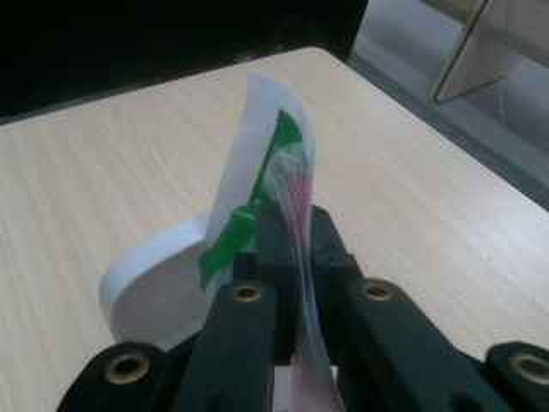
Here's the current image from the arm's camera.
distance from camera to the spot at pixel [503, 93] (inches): 73
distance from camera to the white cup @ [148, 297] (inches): 5
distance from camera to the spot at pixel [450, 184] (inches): 17
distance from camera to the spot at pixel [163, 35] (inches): 31
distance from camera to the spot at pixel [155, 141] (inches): 16
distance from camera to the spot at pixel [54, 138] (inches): 16
